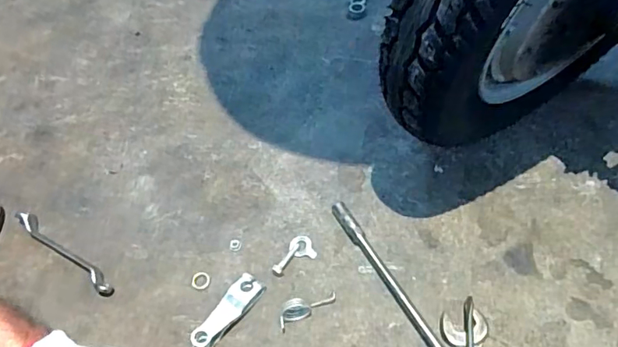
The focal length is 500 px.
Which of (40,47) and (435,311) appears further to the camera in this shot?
(40,47)

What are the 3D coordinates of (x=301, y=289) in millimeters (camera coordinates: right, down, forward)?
(-8, 119, 509)

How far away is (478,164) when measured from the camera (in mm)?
584

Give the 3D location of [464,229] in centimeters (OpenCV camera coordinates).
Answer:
(16.7, 6.0, 53.0)

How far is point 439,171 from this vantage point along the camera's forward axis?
0.584m

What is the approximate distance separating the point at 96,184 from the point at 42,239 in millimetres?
88

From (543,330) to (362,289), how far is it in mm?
172

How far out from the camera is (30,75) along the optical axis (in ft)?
2.477

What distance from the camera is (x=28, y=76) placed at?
2.469 feet

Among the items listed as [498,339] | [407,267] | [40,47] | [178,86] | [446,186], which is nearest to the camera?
[498,339]

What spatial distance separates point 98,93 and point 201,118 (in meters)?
0.163

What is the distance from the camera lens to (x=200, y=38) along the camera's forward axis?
0.751m

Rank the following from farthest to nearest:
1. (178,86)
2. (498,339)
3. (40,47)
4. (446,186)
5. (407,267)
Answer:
(40,47) → (178,86) → (446,186) → (407,267) → (498,339)

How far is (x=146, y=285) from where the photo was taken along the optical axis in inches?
20.64

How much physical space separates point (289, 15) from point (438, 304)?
19.78 inches

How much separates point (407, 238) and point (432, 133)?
133 millimetres

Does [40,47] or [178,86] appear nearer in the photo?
[178,86]

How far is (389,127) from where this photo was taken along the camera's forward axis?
2.046ft

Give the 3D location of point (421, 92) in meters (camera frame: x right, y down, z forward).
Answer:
(0.088, -0.064, 0.391)

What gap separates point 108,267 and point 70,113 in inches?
10.14

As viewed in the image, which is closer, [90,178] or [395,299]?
[395,299]

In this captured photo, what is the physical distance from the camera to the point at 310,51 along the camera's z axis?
2.397ft

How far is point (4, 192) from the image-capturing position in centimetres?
61.3
